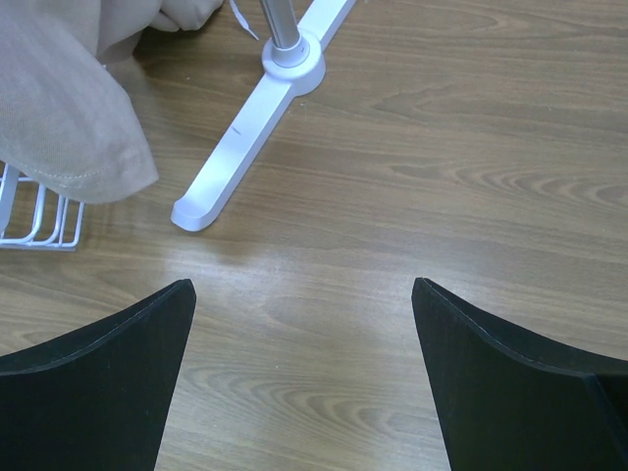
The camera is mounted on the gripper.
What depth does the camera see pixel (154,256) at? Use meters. 0.35 m.
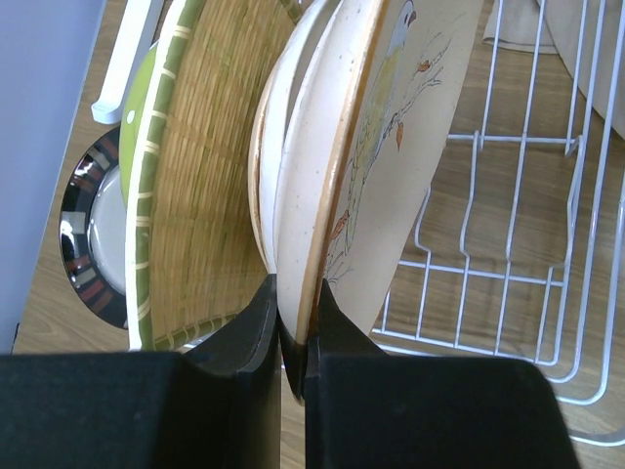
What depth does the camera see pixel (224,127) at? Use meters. 0.21 m.
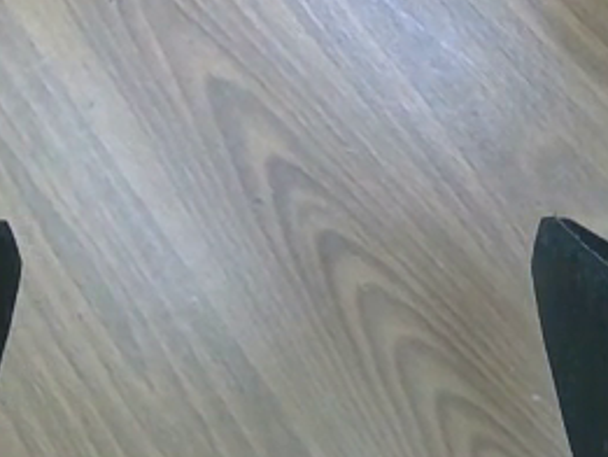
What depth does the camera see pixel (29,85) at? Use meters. 0.32 m.
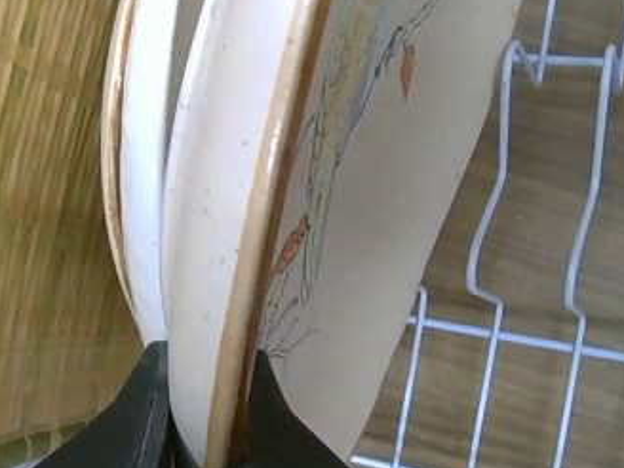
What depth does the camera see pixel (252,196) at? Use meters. 0.09 m.
